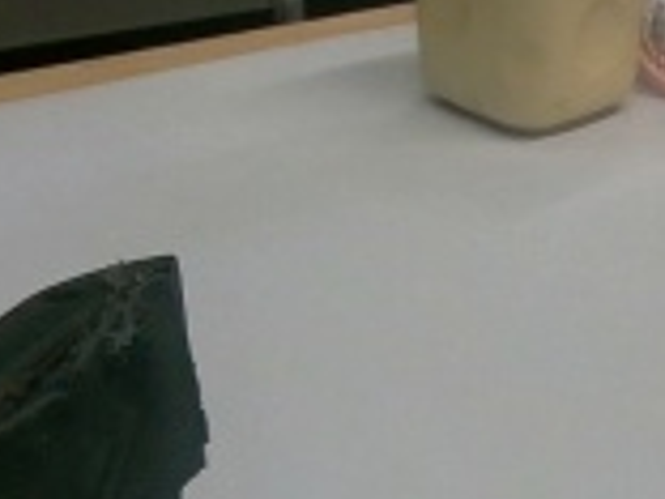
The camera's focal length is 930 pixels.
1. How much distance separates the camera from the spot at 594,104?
39.8 cm
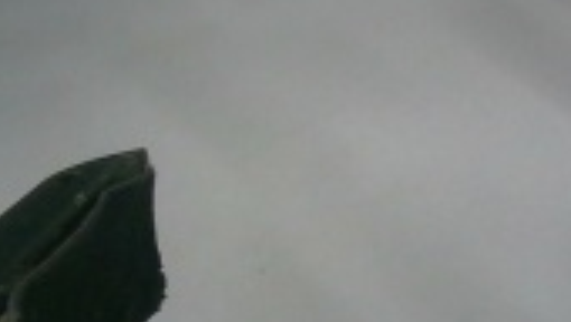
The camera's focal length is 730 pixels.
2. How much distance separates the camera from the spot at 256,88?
25.9 cm
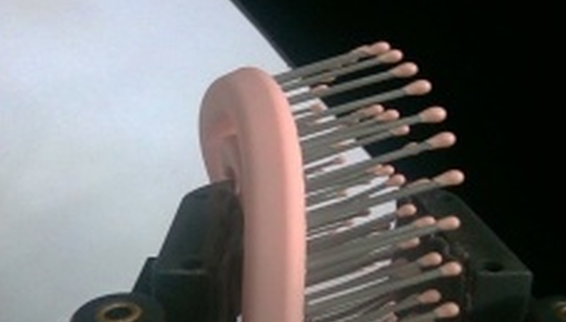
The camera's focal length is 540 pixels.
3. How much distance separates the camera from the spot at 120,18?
41.1 cm
